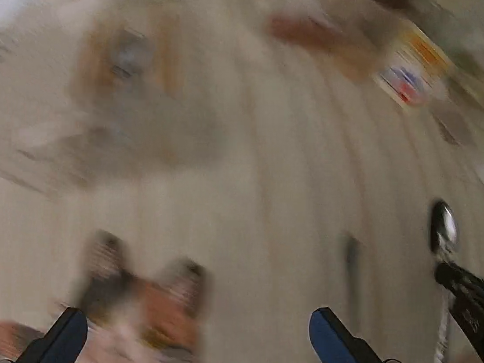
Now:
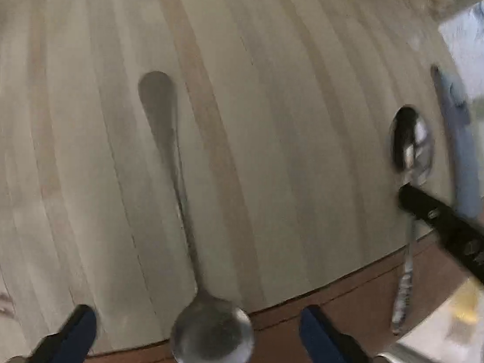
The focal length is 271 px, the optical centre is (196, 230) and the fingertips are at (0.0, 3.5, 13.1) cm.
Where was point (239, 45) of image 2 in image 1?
[394, 217]
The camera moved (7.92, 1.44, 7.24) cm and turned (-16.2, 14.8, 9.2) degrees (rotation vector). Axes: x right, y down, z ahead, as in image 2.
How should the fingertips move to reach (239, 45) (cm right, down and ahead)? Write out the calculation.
In image 1: (394, 217)
Lens distortion: too large to triangulate
Estimated depth ≈ 12.0 cm
Right of the camera ≈ 2.3 cm
Down from the camera ≈ -10.0 cm
Offset = (right, down, depth) - fingertips = (2.3, -10.0, 12.0) - (0.0, 3.5, 13.1) = (2.3, -13.5, -1.1) cm
Between the fingers? no
